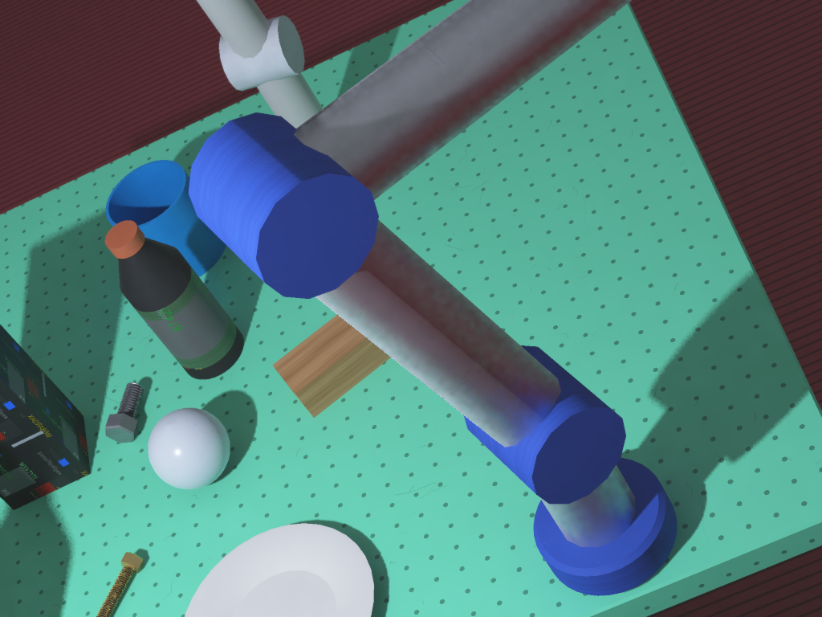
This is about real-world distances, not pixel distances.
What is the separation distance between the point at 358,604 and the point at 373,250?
16.25 inches

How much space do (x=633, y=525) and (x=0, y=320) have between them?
744 millimetres

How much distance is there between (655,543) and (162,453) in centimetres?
42.2

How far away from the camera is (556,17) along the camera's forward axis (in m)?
1.042

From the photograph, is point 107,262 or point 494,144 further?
point 107,262

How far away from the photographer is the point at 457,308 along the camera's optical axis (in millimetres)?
1075

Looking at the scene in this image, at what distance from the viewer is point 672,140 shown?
152.5cm

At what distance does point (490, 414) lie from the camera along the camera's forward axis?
3.709 feet

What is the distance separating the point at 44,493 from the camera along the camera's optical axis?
5.116 ft

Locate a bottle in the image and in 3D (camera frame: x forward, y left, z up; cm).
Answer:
[174, 303], at (150.2, 19.6, 0.4)

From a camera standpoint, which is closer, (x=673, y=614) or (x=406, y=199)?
(x=406, y=199)

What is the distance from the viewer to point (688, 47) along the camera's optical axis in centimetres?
252.3

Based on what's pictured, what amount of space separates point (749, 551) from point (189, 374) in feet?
1.816

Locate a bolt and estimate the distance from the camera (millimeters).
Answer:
(120, 582), 1448 millimeters

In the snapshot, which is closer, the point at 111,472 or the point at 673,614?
the point at 111,472

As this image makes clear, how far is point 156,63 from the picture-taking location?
302.0 centimetres

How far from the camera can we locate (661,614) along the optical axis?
6.480 feet

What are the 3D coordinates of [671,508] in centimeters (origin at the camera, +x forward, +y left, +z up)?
(127.4, -18.3, -14.1)

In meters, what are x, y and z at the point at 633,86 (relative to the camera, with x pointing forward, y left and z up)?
(1.586, -0.195, 0.194)
